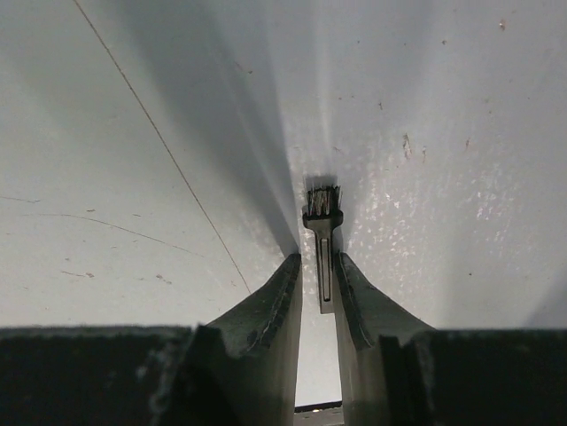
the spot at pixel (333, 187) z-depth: 12.1 cm.
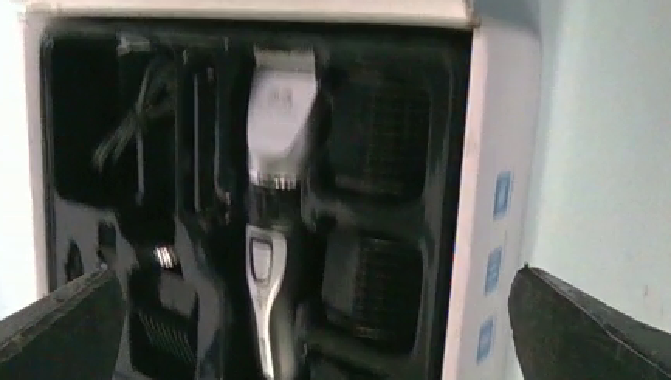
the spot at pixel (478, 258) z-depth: 24.3 cm.
